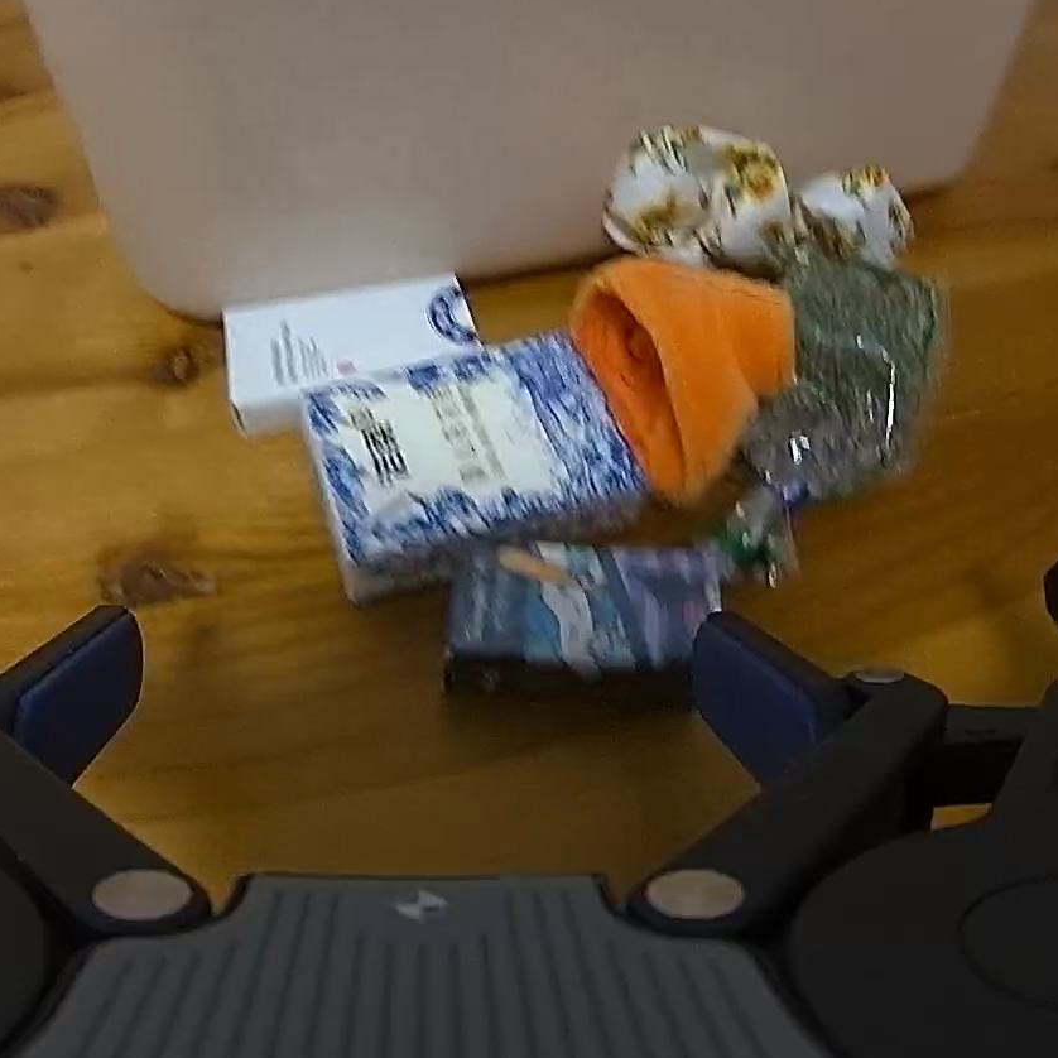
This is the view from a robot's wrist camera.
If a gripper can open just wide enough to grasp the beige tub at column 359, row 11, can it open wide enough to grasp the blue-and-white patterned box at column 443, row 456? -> Yes.
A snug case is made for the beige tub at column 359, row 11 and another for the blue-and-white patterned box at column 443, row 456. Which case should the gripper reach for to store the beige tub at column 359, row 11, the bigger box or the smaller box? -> The bigger box.
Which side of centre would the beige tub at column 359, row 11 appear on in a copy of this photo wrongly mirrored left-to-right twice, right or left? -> Left.
